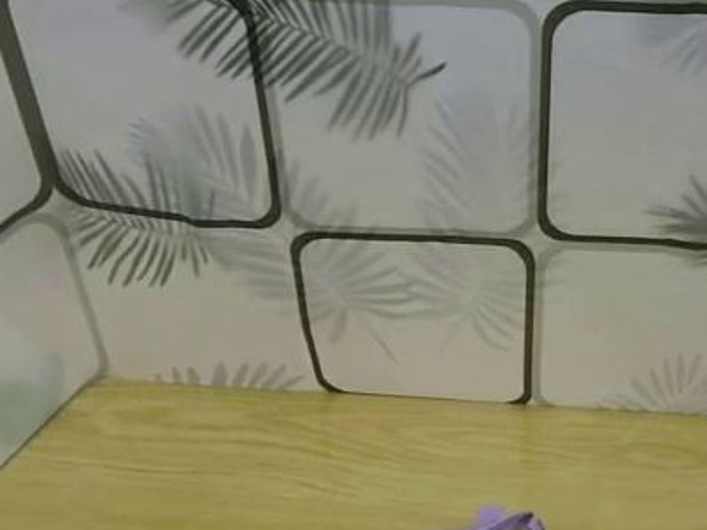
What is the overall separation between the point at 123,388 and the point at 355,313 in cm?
24.0

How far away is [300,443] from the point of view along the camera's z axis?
71.2 centimetres

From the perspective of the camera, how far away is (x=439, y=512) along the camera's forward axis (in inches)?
24.57

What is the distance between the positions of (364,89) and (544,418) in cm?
34.3

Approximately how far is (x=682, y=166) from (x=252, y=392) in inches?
17.48

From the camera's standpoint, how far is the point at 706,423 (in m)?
0.683

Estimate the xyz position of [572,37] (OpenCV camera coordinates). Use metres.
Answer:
(0.145, -0.169, 0.548)

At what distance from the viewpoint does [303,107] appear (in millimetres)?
618

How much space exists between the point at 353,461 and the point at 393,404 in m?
0.086

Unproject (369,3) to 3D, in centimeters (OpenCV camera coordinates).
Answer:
(1.2, -19.1, 56.9)

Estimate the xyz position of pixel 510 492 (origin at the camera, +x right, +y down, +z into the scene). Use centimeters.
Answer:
(11.8, 19.3, 63.0)

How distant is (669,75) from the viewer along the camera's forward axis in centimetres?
54.3

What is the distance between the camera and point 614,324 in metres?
0.657

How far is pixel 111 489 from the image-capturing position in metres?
0.684

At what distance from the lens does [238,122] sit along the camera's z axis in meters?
0.639

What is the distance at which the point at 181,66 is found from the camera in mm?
627
